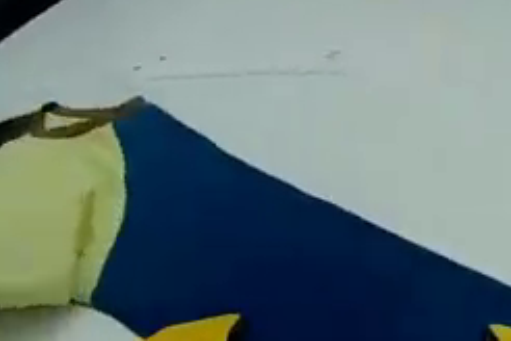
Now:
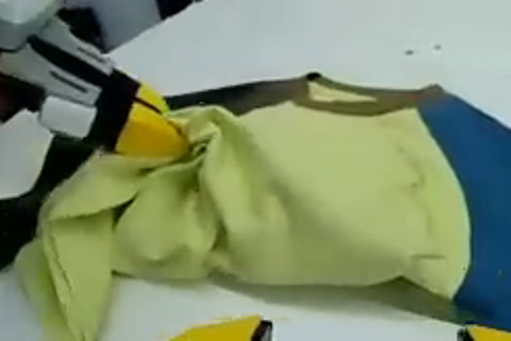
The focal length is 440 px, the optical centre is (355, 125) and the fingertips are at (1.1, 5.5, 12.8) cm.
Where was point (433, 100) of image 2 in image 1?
[130, 113]
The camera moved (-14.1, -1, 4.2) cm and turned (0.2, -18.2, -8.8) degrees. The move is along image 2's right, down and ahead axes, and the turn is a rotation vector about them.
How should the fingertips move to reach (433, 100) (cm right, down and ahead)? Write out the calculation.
Match in image 1: (130, 113)
Lens distortion: too large to triangulate
Depth ≈ 36.6 cm
Right of the camera = (x - centre x) · depth / focal length = (433 - 355) · 36.6 / 440 = 6.5 cm
Down from the camera = (y - centre y) · depth / focal length = (100 - 125) · 36.6 / 440 = -2.1 cm
Offset = (right, down, depth) - fingertips = (6.5, -2.1, 36.6) - (1.1, 5.5, 12.8) = (5.4, -7.6, 23.8) cm
Would the fingertips close on that exact spot? no
